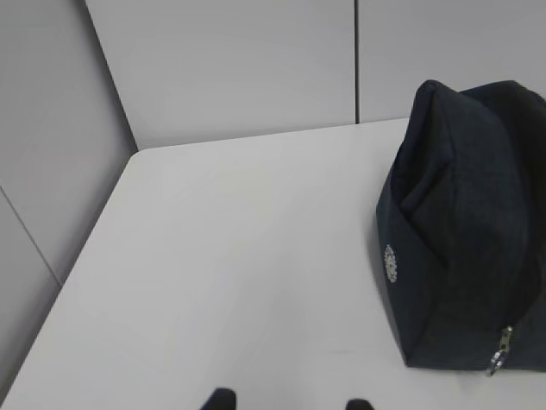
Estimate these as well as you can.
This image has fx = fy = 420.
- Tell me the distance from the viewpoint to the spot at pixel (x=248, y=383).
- Roughly 39 cm.
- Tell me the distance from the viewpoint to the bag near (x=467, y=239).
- Roughly 30 cm.
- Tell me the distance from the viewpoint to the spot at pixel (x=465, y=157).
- Roughly 32 cm.
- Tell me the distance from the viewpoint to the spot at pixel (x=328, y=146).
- Roughly 65 cm.
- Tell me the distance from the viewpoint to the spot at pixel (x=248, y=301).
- Roughly 46 cm.
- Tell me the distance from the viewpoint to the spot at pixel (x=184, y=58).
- Roughly 65 cm.
